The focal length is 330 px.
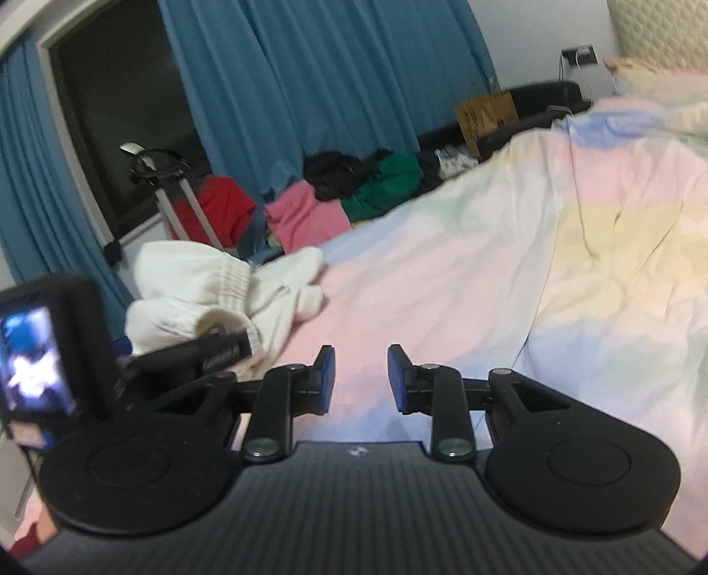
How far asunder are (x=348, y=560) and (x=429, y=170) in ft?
3.703

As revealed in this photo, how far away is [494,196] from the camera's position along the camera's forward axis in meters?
0.508

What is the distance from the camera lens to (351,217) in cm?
112.2

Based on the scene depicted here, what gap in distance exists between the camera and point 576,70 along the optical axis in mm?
996

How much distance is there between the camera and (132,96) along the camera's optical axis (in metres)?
1.246

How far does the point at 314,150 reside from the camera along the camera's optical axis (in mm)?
1443

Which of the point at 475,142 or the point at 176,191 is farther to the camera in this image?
the point at 475,142

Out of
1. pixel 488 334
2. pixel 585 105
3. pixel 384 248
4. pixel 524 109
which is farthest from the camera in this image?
pixel 524 109

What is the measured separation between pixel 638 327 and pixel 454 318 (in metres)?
0.186

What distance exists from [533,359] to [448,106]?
159.6 centimetres

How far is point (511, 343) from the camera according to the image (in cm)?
26.5

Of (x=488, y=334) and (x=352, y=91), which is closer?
(x=488, y=334)

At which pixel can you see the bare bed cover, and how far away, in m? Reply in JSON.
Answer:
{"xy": [486, 265], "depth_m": 0.369}

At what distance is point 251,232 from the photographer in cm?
131.4

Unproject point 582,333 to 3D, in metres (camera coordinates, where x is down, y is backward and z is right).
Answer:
(0.049, -0.240, 0.194)

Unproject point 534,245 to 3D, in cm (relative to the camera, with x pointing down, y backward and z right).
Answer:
(-4.1, -36.9, 21.5)

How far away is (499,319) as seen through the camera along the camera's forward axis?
0.294 meters

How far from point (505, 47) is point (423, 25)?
442 millimetres
